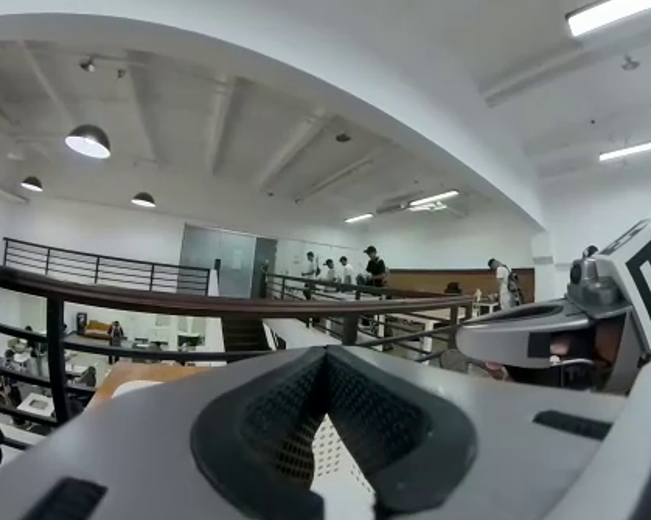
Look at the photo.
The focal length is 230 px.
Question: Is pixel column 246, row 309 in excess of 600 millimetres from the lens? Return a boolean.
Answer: True

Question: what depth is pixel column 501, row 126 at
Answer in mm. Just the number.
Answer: 2595

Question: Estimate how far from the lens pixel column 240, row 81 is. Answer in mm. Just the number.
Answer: 2652

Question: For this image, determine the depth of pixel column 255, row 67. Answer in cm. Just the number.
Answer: 95.3

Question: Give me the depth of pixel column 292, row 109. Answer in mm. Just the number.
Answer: 3250

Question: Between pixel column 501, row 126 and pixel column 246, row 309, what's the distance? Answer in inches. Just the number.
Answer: 154.3

